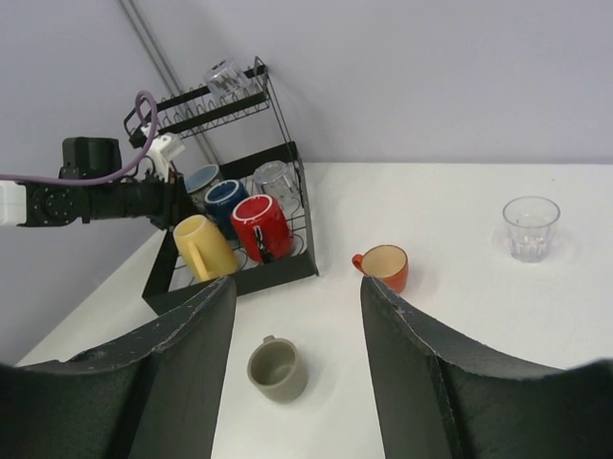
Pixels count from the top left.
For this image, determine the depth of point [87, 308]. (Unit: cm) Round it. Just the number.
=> 76
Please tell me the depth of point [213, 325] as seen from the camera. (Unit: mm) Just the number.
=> 111
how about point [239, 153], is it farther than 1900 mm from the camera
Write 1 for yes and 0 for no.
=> 0
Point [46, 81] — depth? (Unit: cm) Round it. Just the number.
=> 73
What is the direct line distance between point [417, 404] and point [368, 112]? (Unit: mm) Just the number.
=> 733
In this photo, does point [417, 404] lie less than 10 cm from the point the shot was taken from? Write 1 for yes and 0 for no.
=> 1
